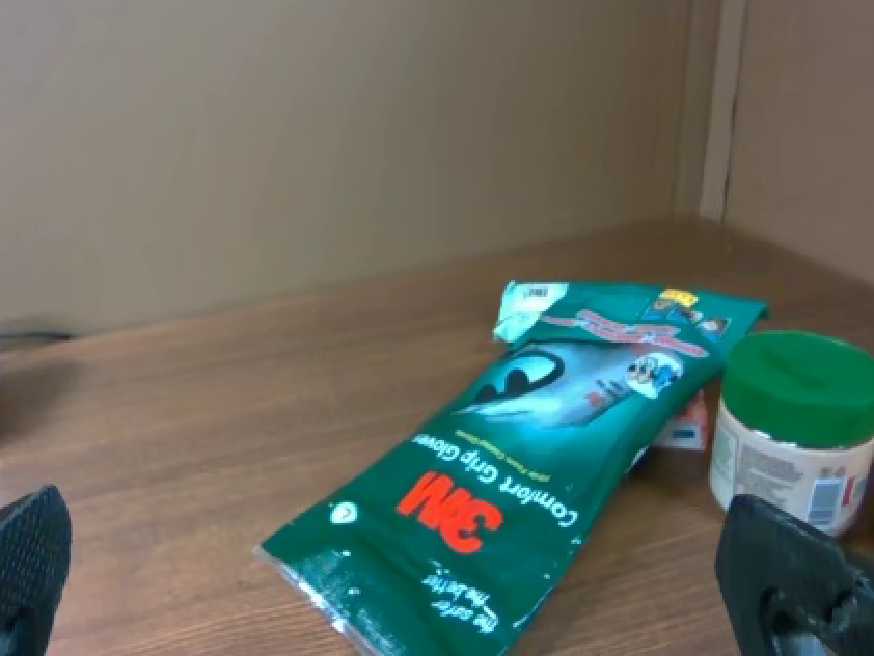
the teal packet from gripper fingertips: 24.7 centimetres
